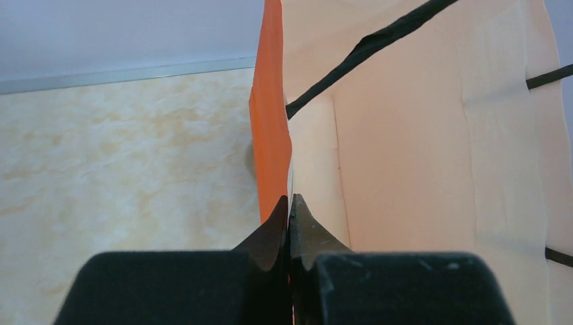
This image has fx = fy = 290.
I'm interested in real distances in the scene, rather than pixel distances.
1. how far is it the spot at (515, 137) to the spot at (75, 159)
About 0.548 meters apart.
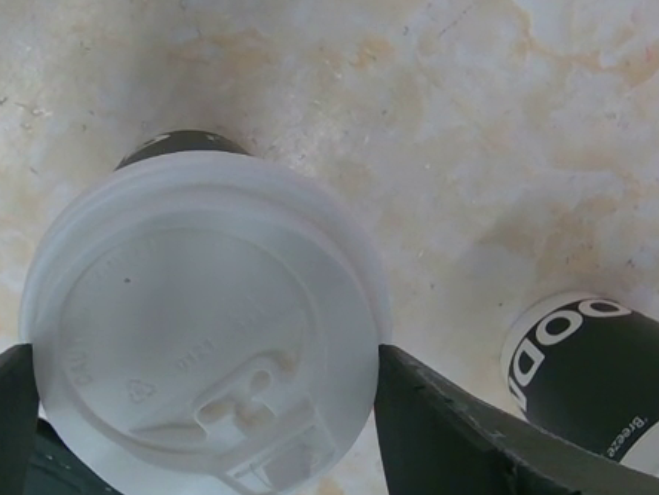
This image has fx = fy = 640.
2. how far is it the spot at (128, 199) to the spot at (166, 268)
About 0.017 meters apart.
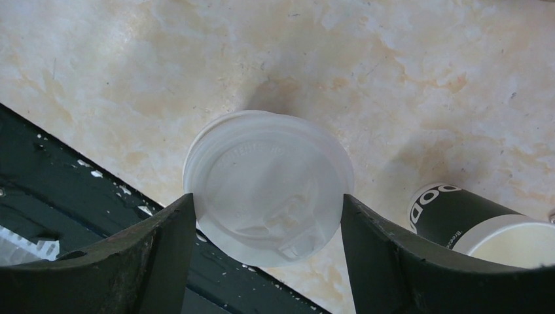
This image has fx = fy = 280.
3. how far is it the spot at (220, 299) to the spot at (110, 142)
About 0.214 meters apart.
